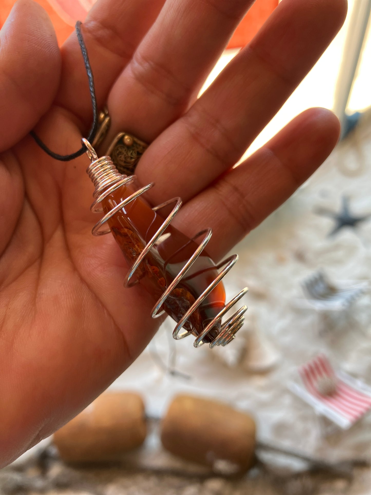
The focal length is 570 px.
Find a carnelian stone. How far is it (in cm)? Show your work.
Location: (165, 262)
Edge pixels: (111, 195), (219, 328)
Size in the image = √((219 - 111)² + (328 - 195)²) = 171 px
Real size ≈ 4.4 cm
Depth = focal length × real size / size in the image = 570 × 4.4 / 171 = 14.7 cm
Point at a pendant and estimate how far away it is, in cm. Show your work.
Location: (164, 258)
Edge pixels: (82, 140), (229, 341)
Size in the image = √((229 - 82)² + (341 - 140)²) = 249 px
Real size ≈ 6.4 cm
Depth = focal length × real size / size in the image = 570 × 6.4 / 249 = 14.7 cm
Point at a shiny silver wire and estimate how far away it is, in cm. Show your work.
Location: (112, 184)
Edge pixels: (82, 139), (233, 337)
Size in the image = √((233 - 82)² + (337 - 139)²) = 249 px
Real size ≈ 6.3 cm
Depth = focal length × real size / size in the image = 570 × 6.3 / 249 = 14.4 cm
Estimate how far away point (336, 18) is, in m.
0.155
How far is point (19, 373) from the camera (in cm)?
14.8
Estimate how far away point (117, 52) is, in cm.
17.4
